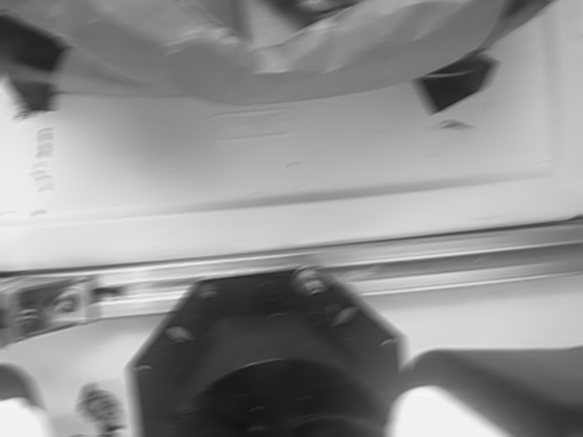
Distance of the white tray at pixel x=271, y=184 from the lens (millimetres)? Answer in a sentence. The estimated depth of the white tray at pixel x=271, y=184 from the camera is 272 mm.
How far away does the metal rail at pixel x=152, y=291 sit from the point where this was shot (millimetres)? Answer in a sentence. The metal rail at pixel x=152, y=291 is at a depth of 263 mm.
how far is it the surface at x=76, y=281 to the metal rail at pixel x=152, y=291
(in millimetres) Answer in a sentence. distance from the surface at x=76, y=281 to the metal rail at pixel x=152, y=291 is roughly 43 mm
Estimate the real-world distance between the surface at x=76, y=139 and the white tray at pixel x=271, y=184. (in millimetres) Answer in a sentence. The straight-line distance between the surface at x=76, y=139 and the white tray at pixel x=271, y=184 is 115 mm.
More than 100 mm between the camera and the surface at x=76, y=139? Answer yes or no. Yes
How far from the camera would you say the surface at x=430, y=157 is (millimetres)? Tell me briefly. The surface at x=430, y=157 sits 281 mm from the camera.
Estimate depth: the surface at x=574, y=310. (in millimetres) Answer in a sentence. The distance between the lens and the surface at x=574, y=310 is 286 mm.
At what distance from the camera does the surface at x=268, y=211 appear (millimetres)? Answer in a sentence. The surface at x=268, y=211 appears at a camera distance of 270 mm.
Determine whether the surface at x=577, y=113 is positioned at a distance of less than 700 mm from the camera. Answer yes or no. Yes
